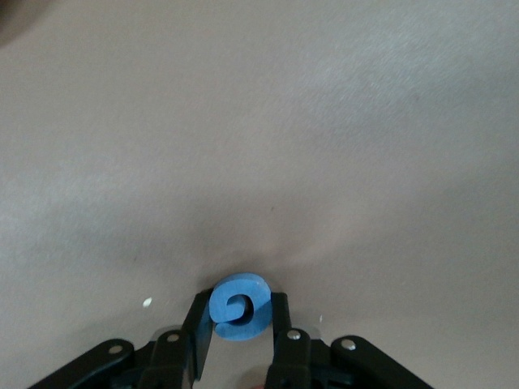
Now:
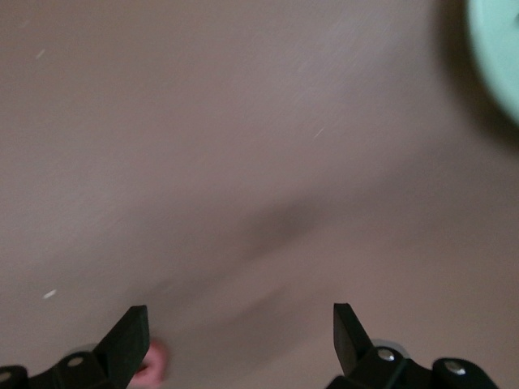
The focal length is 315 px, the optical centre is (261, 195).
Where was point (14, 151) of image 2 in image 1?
[153, 79]
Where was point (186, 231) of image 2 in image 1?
[383, 228]
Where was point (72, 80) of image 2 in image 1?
out of view
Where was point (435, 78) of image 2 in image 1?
out of view
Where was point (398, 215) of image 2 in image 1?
out of view
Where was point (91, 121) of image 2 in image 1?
[276, 48]
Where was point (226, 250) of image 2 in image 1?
[435, 262]
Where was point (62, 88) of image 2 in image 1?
out of view
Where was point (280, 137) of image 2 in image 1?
out of view
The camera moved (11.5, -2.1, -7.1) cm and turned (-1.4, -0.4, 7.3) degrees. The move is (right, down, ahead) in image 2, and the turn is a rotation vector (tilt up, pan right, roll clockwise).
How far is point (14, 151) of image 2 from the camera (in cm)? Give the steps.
Match in image 1: (153, 79)
Lens distortion: small
Corrected for the turn = (153, 79) rotated by (1.4, 0.4, -7.3) degrees = (140, 85)
Disparity in x = 140 - 14 = 126 px
Pixels from centre = 140 - 261 = -121 px
Depth = (focal length * move right - pixels from centre * move ahead) / disparity = (315 * 11.5 - (-121) * (-7.1)) / 126 = (3622.5 - 859.1) / 126 = 2763.4 / 126 = 21.9 cm
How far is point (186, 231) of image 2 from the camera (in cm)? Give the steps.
Match in image 1: (383, 228)
Lens distortion: small
Corrected for the turn = (383, 228) rotated by (1.4, 0.4, -7.3) degrees = (388, 204)
Disparity in x = 388 - 186 = 202 px
Pixels from centre = 388 - 261 = 127 px
Depth = (focal length * move right - pixels from centre * move ahead) / disparity = (315 * 11.5 - 127 * (-7.1)) / 202 = (3622.5 - (-901.7)) / 202 = 4524.2 / 202 = 22.4 cm
